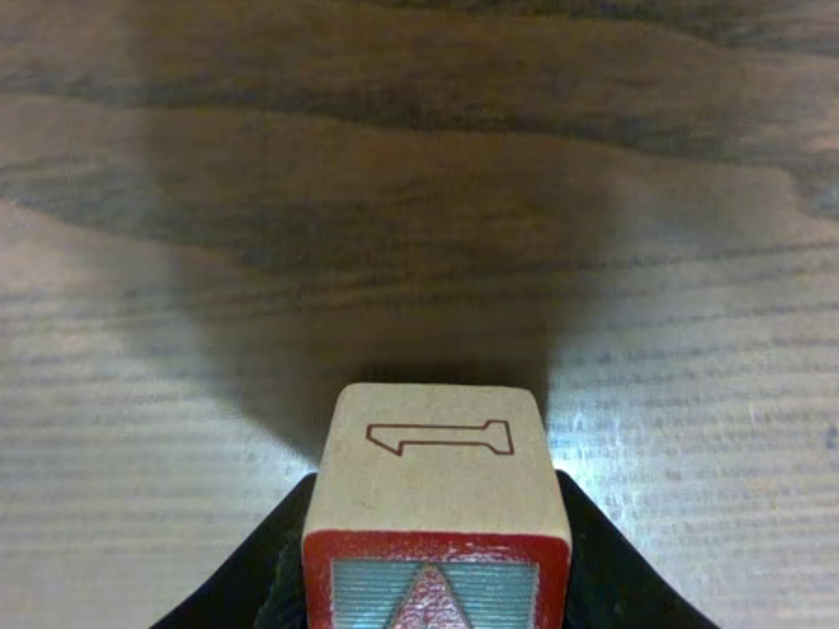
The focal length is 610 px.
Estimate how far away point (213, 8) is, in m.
0.07
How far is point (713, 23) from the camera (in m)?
0.08
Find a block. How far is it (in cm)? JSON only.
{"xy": [434, 548], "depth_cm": 6.8}
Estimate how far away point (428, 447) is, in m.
0.08
